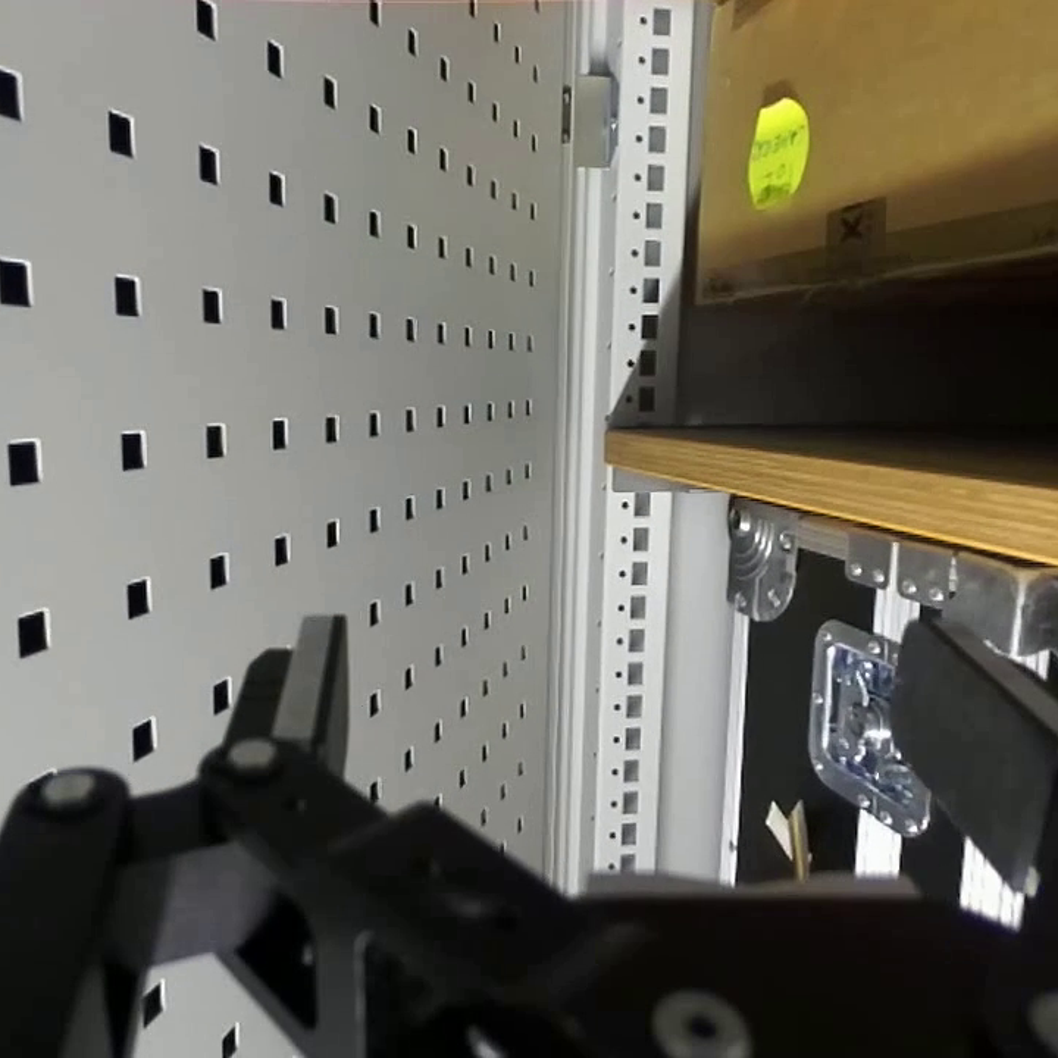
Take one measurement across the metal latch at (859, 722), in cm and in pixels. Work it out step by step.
Real size ≈ 11.8 cm
Opposite edges: (836, 620), (883, 827)
Size in the image = sqrt((883 - 836)^2 + (827 - 620)^2) = 212 px
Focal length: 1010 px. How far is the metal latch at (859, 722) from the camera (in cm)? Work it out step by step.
Depth = focal length * real size / size in the image = 1010 * 11.8 / 212 = 56.2 cm
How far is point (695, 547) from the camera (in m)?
0.74
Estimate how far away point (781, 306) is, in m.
0.65
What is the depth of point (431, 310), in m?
0.45
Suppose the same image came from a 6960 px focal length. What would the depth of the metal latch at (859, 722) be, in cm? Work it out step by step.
Depth = focal length * real size / size in the image = 6960 * 11.8 / 212 = 387.4 cm
